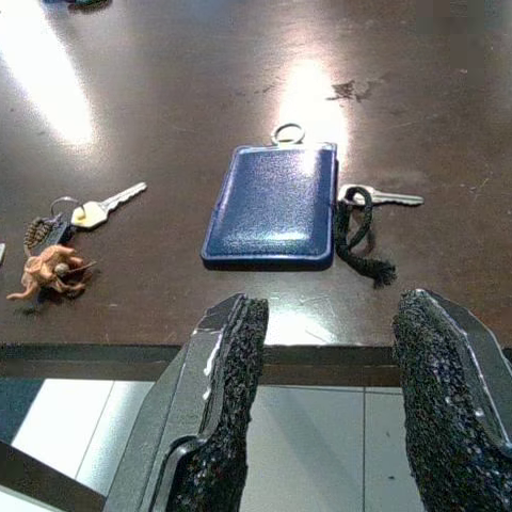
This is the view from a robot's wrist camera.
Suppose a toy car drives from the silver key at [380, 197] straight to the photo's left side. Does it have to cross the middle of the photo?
Yes.
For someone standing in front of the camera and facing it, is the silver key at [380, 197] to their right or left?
Left.
